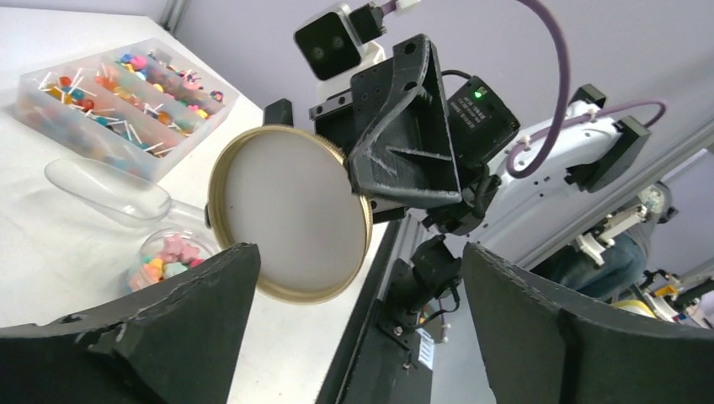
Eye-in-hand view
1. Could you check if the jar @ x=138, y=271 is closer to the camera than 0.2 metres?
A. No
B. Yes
A
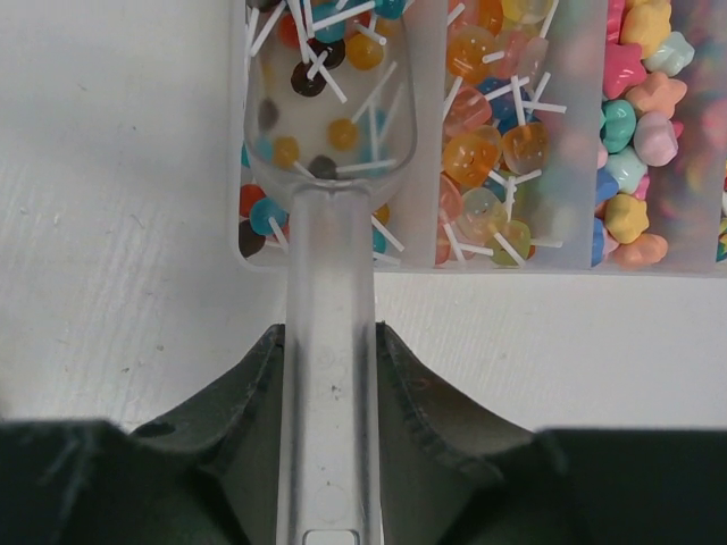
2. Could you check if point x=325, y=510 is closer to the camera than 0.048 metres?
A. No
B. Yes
A
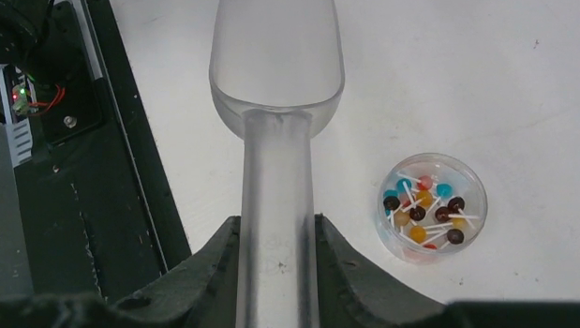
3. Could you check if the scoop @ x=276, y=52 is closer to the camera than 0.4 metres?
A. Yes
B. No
A
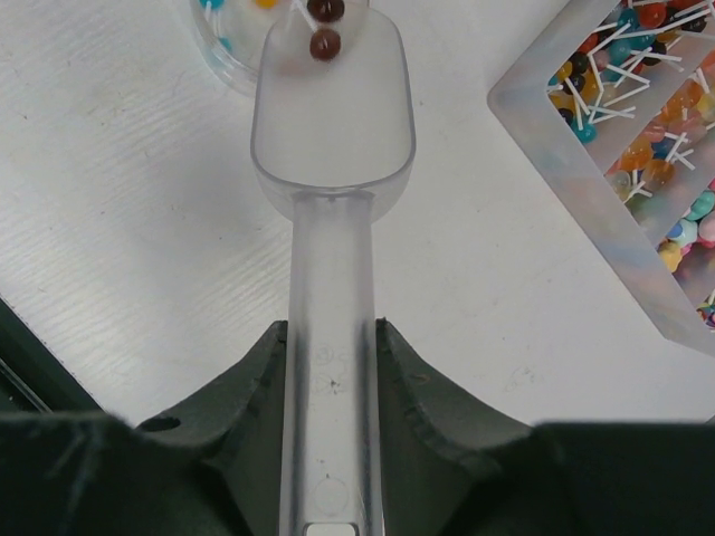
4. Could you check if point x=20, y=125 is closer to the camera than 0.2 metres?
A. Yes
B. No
B
